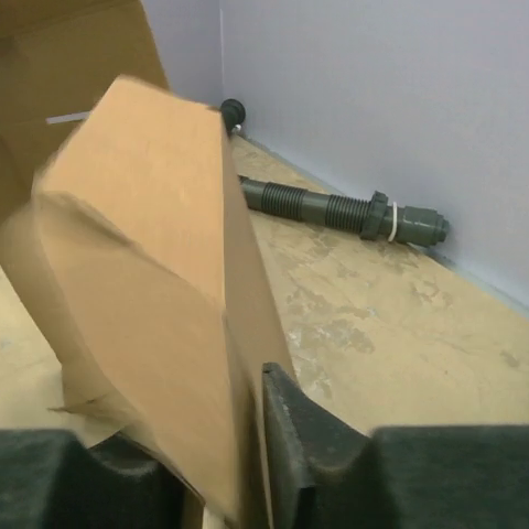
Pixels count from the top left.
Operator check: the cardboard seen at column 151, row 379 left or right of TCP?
Left.

